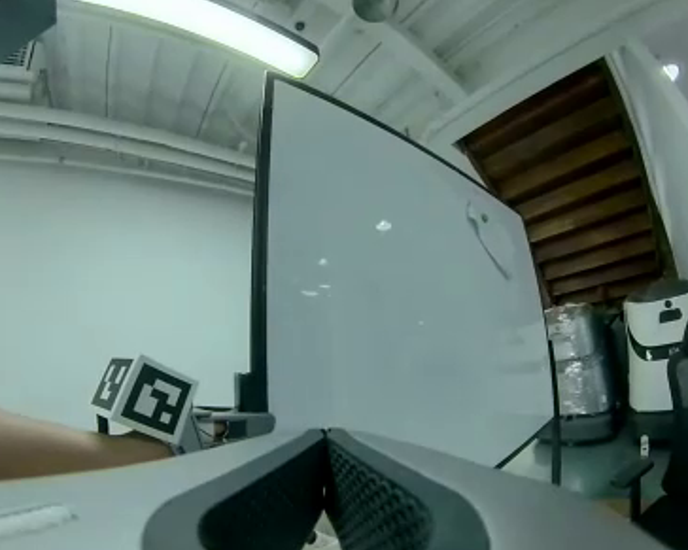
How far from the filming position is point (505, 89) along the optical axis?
1.395 m

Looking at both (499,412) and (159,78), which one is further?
(159,78)

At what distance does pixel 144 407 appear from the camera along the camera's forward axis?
0.190 meters

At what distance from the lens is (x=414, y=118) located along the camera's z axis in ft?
6.253

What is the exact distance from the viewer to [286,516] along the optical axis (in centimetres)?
7.2

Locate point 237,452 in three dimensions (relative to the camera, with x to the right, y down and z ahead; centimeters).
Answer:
(-3.3, 5.5, 7.6)

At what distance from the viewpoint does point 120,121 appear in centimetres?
145.7

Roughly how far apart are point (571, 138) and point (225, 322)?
2828mm

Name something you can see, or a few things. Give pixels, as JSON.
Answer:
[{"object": "whiteboard", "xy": [378, 303]}]

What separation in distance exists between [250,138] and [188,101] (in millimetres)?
539

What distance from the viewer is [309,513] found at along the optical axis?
3.32 inches

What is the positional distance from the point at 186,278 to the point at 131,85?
1.361 m

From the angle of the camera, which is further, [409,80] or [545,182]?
[545,182]

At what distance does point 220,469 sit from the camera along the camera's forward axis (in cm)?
6.5

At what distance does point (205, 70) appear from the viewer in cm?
141.7

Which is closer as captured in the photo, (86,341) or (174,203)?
(86,341)

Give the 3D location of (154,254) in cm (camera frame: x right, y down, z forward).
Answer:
(-133.2, -16.1, 177.2)

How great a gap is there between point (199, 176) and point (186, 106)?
55.8 centimetres
